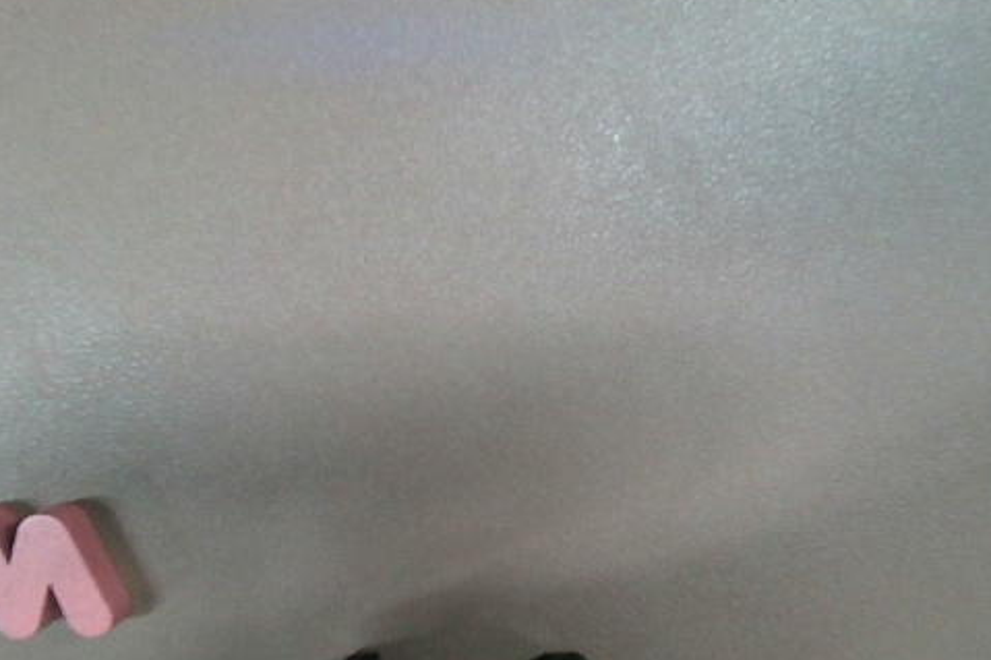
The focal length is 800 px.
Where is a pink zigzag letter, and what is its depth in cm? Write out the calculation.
Position in the image: (1, 563)
Endpoints: (23, 519), (26, 635)
Span in the image = √((26 − 23)² + (635 − 519)²) = 116 px
Physical span ≈ 2.2 cm
Depth = focal length × physical span ÷ span in the image = 800 × 2.2 ÷ 116 = 15.2 cm
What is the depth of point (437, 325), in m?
0.146
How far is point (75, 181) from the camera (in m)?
0.143
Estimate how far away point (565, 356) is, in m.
0.147
